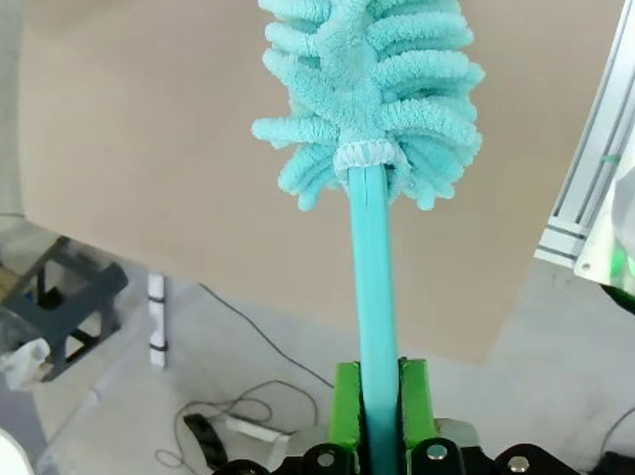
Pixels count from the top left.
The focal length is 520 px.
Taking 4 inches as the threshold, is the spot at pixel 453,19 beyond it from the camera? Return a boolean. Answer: true
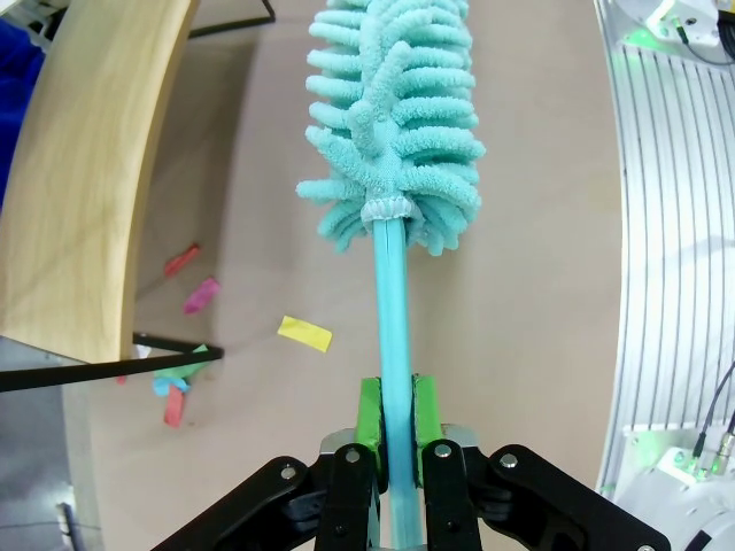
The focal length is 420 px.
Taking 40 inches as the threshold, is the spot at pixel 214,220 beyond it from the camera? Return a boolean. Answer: false
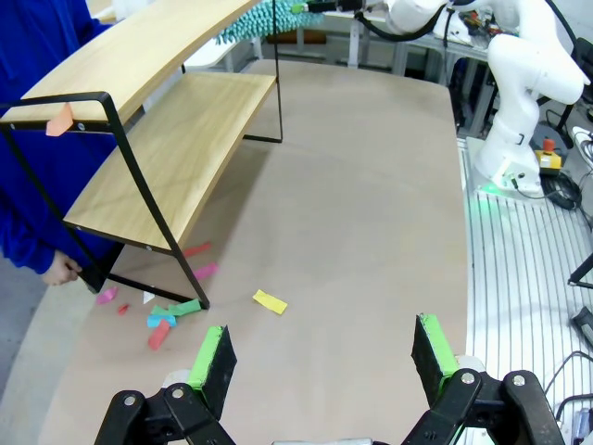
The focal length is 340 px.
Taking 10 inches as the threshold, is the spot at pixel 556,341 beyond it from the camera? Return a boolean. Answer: true
